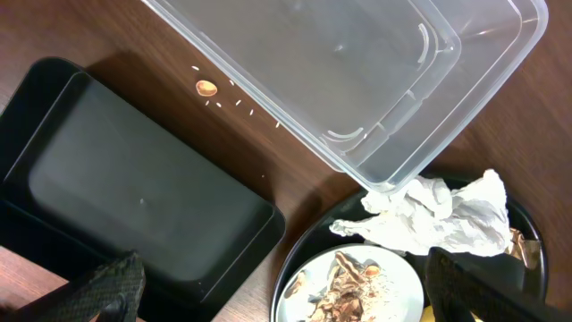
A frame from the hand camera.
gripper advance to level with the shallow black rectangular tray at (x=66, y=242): 17.3 cm.
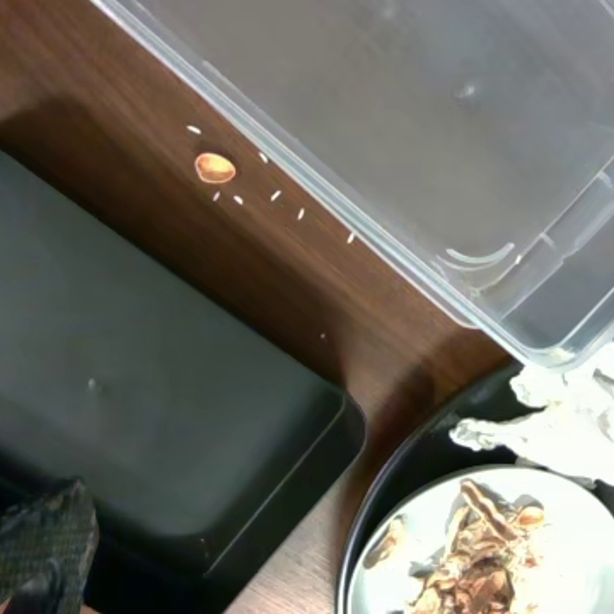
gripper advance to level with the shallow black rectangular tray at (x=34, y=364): 19.5 cm.
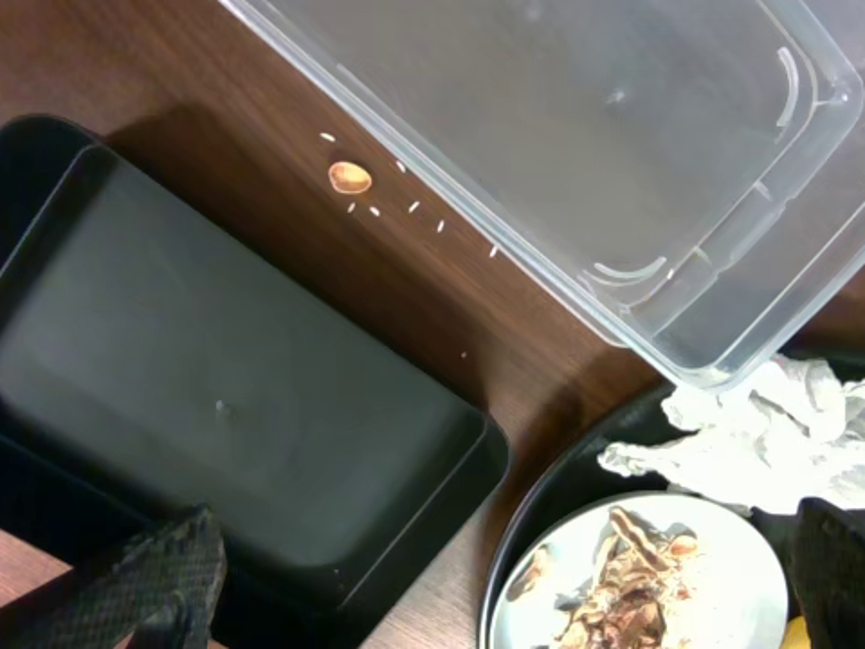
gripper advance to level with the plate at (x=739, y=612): 18.1 cm.
